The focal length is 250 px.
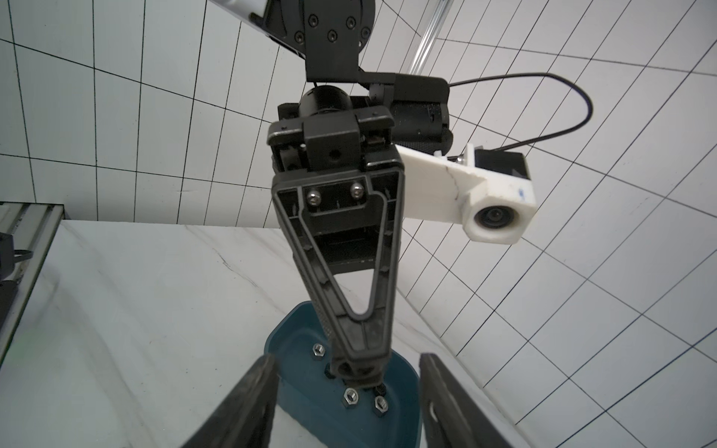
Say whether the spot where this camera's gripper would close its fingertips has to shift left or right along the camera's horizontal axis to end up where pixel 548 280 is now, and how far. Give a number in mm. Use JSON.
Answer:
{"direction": "right", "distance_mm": 393}

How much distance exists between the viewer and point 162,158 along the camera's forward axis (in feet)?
1.79

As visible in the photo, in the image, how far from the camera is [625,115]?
16.78 inches

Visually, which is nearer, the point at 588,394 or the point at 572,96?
the point at 588,394

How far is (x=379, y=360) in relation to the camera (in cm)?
10.1

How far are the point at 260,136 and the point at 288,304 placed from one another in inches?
15.42

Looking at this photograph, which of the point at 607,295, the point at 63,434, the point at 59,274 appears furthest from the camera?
the point at 607,295

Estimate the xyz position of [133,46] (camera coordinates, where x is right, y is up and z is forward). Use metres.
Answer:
(-0.373, 0.289, 0.435)

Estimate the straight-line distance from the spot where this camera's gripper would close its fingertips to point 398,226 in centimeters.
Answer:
7.0

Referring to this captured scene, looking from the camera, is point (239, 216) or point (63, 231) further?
point (239, 216)

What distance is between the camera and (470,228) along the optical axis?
0.17m

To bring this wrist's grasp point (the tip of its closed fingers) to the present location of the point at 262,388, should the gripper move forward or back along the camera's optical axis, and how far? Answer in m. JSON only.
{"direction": "back", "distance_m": 0.018}

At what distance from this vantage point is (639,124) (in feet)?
1.36

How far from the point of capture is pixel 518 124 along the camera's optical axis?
0.55 metres

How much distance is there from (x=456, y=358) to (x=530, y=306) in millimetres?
215

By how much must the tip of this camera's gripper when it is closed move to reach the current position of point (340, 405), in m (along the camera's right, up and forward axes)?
(-0.014, -0.216, 0.300)

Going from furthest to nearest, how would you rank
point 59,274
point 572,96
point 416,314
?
point 416,314, point 572,96, point 59,274

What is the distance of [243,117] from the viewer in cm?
59.0

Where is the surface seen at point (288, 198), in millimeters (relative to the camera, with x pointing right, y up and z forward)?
(-34, 14, 142)

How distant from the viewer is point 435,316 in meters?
0.67

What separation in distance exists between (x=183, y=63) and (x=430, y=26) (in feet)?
2.09

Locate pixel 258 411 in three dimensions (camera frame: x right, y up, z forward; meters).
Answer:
(-0.027, -0.052, 0.075)

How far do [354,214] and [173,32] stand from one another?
545 mm

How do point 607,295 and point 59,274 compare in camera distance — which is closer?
point 59,274

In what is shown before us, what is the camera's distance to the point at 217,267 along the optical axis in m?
0.53

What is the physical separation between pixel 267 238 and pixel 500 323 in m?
0.60

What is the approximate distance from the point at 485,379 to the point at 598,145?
0.49 m
